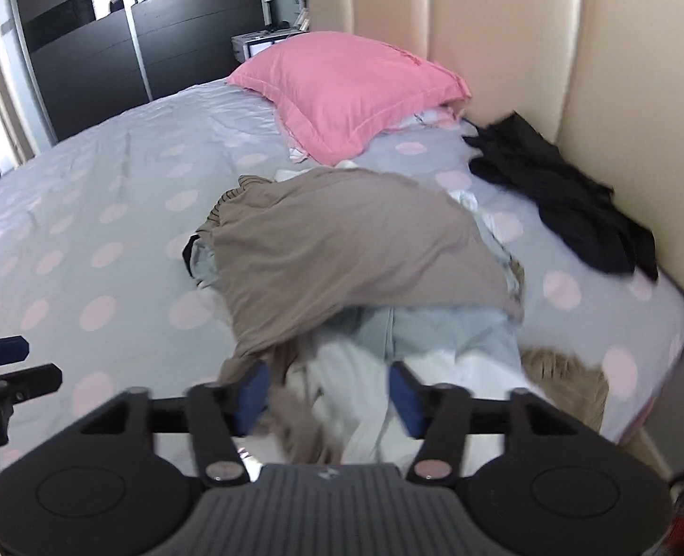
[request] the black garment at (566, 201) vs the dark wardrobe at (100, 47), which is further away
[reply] the dark wardrobe
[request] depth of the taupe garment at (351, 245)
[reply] 33.1 centimetres
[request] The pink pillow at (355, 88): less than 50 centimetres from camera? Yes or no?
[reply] no
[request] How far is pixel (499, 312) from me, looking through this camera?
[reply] 31.0 centimetres
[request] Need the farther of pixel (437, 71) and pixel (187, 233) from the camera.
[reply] pixel (437, 71)
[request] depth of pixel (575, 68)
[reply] 47.0 centimetres
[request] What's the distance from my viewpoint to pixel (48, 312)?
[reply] 46.2 centimetres
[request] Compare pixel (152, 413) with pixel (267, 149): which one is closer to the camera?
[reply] pixel (152, 413)
